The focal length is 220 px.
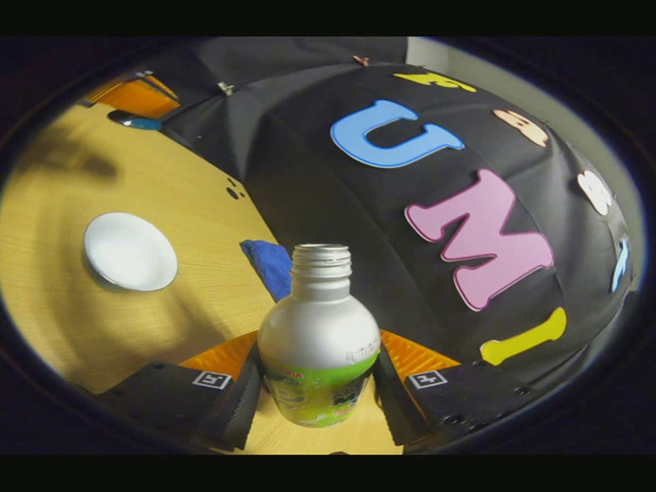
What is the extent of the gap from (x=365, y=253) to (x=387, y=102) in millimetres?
472

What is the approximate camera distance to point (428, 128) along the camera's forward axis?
43.5 cm

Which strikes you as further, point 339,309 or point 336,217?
point 336,217

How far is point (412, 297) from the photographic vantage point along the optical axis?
1.567 feet

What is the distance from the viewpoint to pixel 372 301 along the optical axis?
0.52 m

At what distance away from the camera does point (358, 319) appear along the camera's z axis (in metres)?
0.10

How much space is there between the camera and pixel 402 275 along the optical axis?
0.48 meters

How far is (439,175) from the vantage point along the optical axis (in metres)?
0.44

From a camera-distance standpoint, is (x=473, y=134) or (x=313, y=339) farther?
(x=473, y=134)

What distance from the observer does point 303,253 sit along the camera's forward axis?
0.320ft

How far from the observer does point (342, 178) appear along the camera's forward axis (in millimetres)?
521

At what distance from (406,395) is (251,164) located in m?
0.68

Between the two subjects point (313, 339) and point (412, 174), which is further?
point (412, 174)

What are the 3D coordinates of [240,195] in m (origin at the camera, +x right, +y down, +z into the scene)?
(-0.242, -0.161, 0.558)

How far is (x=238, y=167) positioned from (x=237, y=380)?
2.170ft

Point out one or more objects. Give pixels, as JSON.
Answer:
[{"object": "silver water bottle", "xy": [318, 334]}, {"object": "teacup", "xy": [130, 250]}]

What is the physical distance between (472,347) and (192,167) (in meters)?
0.86

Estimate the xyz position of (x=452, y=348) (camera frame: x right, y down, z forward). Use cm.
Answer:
(32.7, 29.8, 43.6)
